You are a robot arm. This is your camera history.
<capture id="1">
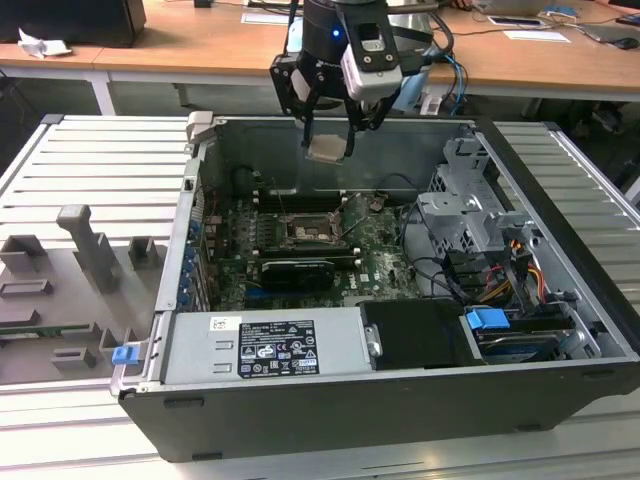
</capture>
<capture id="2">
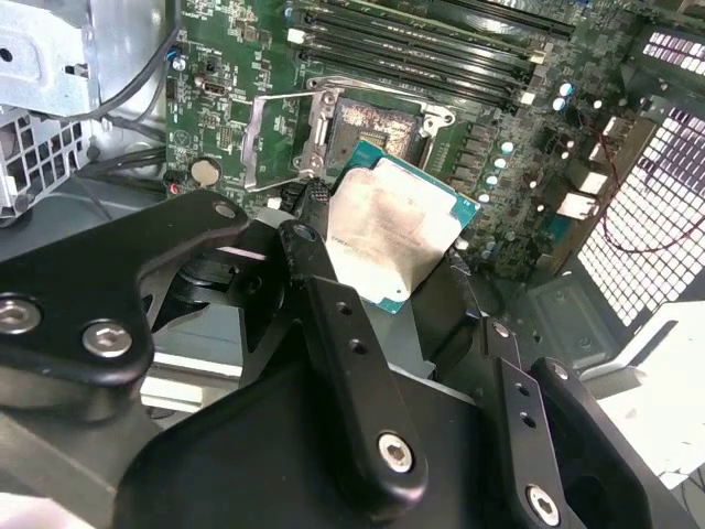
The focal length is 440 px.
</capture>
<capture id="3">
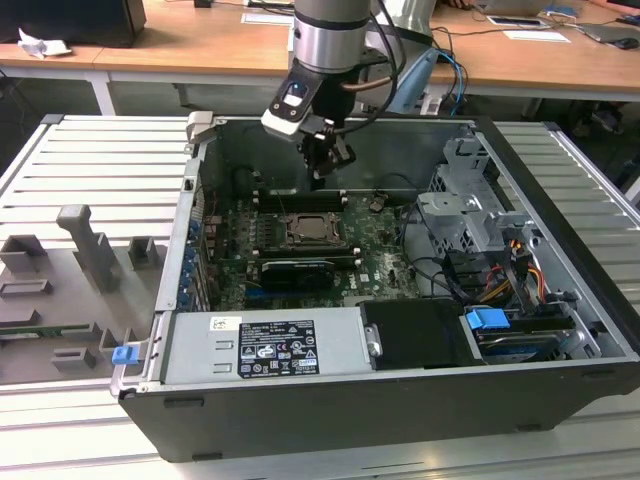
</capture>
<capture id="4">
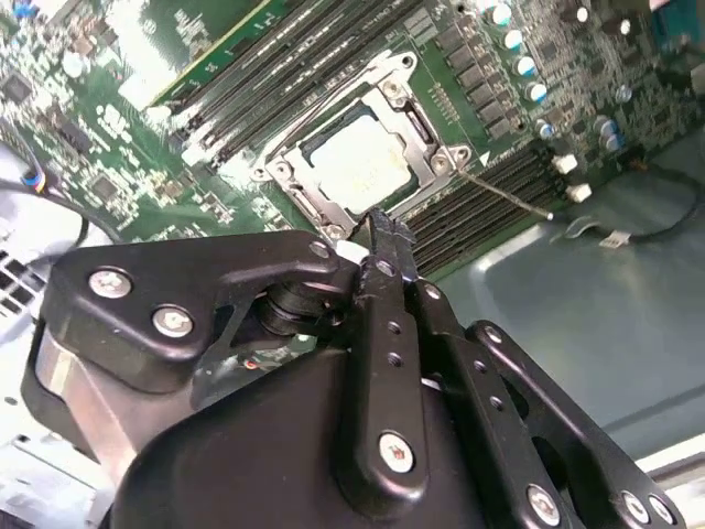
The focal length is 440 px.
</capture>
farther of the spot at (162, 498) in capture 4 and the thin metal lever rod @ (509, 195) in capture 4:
The thin metal lever rod @ (509, 195) in capture 4
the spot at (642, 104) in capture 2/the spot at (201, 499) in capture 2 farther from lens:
The spot at (642, 104) in capture 2
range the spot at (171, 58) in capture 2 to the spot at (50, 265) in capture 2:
0.257 meters
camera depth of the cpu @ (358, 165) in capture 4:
0.227 meters
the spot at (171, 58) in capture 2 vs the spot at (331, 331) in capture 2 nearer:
The spot at (331, 331) in capture 2
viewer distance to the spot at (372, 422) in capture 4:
0.065 meters
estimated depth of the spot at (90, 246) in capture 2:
0.073 meters
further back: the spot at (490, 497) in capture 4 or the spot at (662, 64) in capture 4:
The spot at (662, 64) in capture 4
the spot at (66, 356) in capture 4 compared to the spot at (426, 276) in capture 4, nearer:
The spot at (66, 356) in capture 4
